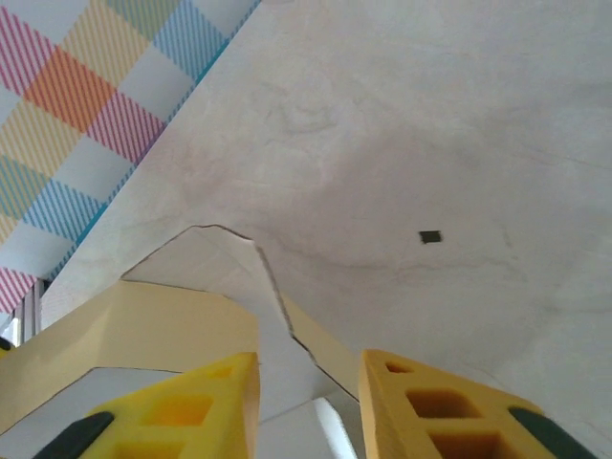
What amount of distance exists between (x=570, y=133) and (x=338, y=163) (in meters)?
0.164

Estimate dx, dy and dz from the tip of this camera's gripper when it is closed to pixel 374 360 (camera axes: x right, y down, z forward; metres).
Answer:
(0.015, -0.006, -0.010)

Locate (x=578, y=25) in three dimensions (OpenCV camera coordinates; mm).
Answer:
(180, -134, 243)

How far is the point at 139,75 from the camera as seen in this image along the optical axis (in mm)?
577

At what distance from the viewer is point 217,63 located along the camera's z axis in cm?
56.9

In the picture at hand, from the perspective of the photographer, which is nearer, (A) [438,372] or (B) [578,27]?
(A) [438,372]

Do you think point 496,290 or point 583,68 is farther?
point 583,68

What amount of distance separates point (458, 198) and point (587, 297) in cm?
9.0

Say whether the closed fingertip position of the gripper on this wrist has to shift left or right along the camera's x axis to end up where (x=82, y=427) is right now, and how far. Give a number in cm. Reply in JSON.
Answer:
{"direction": "left", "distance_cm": 3.7}

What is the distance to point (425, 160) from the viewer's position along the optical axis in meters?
0.271

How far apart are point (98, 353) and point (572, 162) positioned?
9.84 inches

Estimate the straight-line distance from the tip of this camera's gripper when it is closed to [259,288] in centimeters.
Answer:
6.5

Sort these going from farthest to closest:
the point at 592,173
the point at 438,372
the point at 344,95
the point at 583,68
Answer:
the point at 344,95
the point at 583,68
the point at 592,173
the point at 438,372

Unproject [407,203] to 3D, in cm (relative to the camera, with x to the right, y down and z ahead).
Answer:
(7.5, -1.9, 26.4)

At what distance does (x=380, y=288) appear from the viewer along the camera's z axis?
250 mm

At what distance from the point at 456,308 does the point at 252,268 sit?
131mm

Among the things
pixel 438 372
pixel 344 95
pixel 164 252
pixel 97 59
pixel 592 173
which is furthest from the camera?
pixel 97 59

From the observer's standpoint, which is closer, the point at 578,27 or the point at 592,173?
the point at 592,173

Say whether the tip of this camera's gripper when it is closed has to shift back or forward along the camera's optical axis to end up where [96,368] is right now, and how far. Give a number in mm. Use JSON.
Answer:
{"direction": "forward", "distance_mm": 28}

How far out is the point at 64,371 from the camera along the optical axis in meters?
0.132

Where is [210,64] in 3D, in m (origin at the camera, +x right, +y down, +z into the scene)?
(-0.152, -0.278, 0.626)

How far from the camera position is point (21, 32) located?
48.3cm

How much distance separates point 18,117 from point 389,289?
22.41 inches

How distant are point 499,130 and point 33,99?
23.20 inches

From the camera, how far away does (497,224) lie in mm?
221

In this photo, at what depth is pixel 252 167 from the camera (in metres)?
0.397

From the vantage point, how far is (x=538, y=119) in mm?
232
